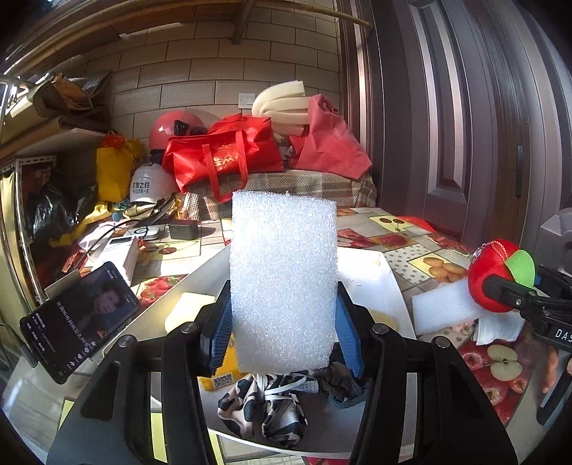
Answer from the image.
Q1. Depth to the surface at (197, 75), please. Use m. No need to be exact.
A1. 0.81 m.

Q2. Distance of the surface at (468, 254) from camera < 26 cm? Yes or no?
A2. No.

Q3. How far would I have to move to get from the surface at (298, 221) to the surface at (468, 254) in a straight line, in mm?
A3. 518 mm.

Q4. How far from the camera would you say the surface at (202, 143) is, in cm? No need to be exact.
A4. 66 cm.

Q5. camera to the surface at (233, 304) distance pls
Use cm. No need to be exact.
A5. 9 cm.

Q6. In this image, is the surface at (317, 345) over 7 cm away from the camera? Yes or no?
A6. Yes.

